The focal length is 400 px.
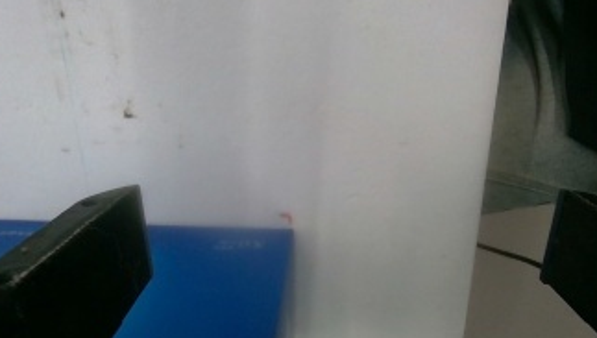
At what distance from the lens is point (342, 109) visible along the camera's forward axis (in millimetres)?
281

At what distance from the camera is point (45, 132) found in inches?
11.71

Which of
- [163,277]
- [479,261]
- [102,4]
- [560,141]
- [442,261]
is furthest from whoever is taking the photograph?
[479,261]

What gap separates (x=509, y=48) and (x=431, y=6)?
0.555 feet

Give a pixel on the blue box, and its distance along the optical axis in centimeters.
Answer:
(200, 320), 20.0 centimeters

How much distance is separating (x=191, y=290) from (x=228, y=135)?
114 millimetres

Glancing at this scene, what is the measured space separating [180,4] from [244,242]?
0.17 m

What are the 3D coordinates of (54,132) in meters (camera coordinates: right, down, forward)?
(-0.179, -0.027, 0.297)

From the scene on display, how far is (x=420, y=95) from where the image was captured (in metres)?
0.28

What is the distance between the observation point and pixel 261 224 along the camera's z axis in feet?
1.01

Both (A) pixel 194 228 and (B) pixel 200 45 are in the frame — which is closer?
(B) pixel 200 45

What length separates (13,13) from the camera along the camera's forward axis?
277mm

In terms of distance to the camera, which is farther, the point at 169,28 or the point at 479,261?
the point at 479,261

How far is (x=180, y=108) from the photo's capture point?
11.31 inches

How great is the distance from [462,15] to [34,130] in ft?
1.02

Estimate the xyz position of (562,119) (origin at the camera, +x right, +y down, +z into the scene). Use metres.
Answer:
(0.236, -0.045, 0.355)

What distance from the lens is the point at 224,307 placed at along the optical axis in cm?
21.2

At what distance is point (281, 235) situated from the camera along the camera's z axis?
0.974 feet
